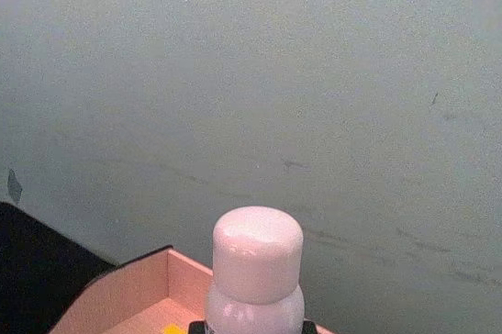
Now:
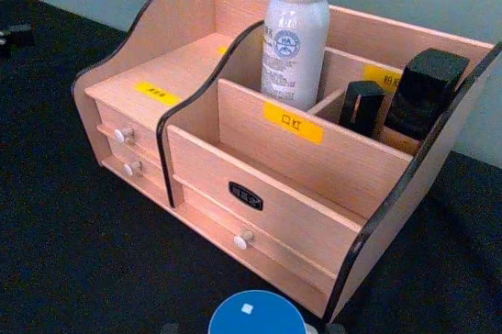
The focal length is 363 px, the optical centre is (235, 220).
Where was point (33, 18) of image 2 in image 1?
out of view
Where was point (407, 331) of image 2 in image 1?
out of view
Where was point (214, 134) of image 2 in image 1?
out of view
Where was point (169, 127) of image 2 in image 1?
out of view
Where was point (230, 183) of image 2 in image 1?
out of view
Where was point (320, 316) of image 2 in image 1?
out of view
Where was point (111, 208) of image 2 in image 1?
out of view
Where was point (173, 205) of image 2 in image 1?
out of view
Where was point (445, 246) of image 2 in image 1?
out of view
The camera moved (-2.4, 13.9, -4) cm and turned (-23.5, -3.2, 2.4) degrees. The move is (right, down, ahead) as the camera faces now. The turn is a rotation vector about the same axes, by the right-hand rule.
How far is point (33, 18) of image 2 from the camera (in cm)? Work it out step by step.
Match in image 1: out of view, so can't triangulate
Depth by eye ≈ 66.7 cm
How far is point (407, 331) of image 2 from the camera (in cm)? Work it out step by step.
Match in image 1: out of view, so can't triangulate
Depth by eye ≈ 25.0 cm
